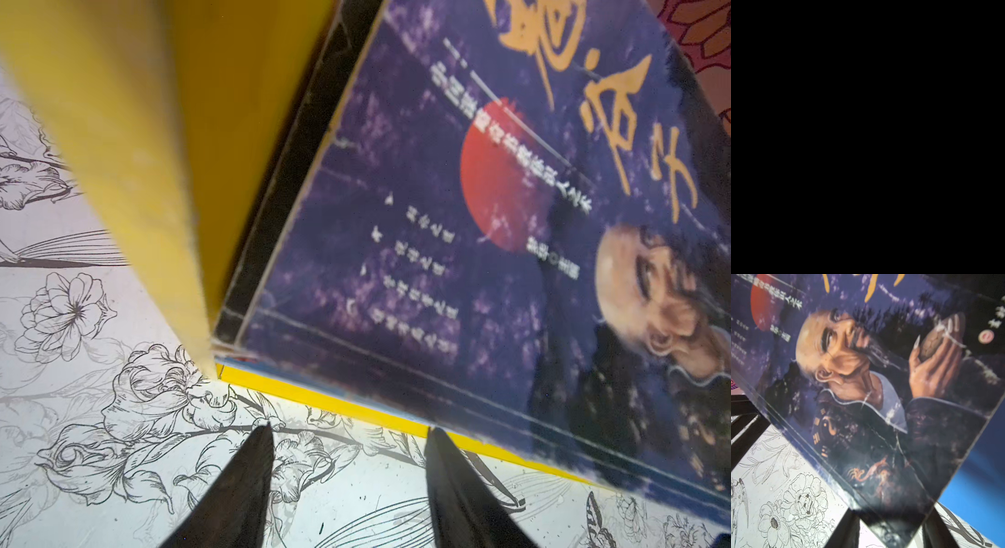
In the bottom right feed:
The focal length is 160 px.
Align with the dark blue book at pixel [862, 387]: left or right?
left
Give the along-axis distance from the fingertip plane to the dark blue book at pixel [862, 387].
1.2 cm
